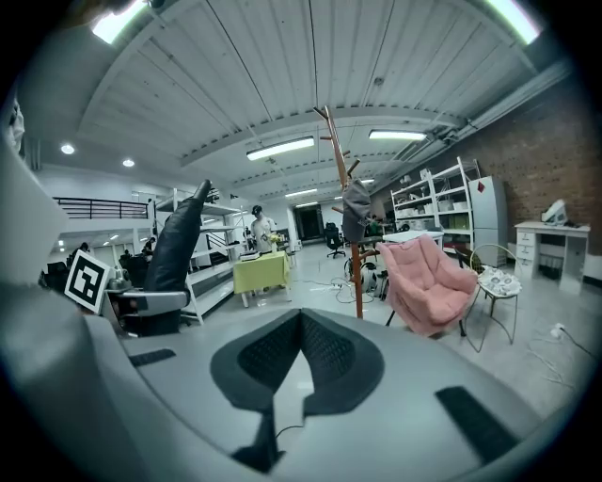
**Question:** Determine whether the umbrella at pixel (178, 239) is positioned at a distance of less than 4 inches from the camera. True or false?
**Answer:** False.

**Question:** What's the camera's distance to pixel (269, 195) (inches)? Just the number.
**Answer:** 197.5

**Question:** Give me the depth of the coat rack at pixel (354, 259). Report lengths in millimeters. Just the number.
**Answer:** 614

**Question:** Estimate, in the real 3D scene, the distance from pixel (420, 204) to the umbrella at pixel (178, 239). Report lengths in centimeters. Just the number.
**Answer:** 462.8

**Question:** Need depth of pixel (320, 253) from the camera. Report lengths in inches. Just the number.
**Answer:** 205.6

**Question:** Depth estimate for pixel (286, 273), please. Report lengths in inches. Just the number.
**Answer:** 79.4

